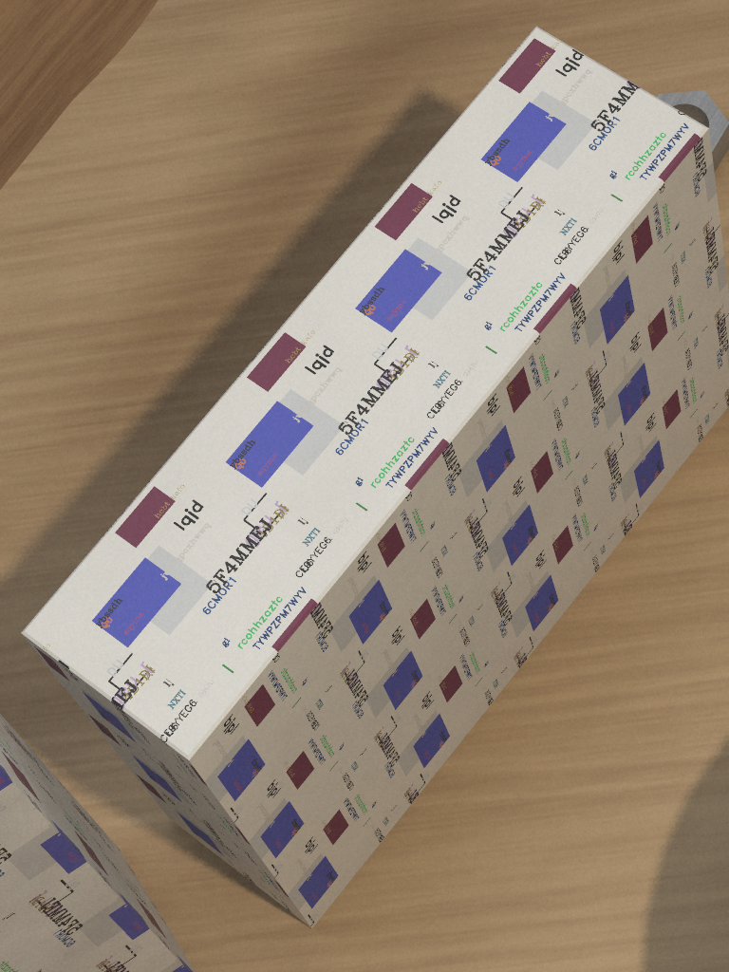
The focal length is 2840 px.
The straight-line distance between the box located at [410, 477] and the surface at [722, 156] is 10 inches.
The range from the camera to the box located at [410, 477] is 28 inches.
The camera is separated from the surface at [436, 613] by 31 inches.
The surface at [689, 255] is at a depth of 31 inches.
Seen from the camera, the surface at [722, 156] lies at a depth of 36 inches.
The estimated depth of the surface at [629, 368] from the camera is 31 inches.
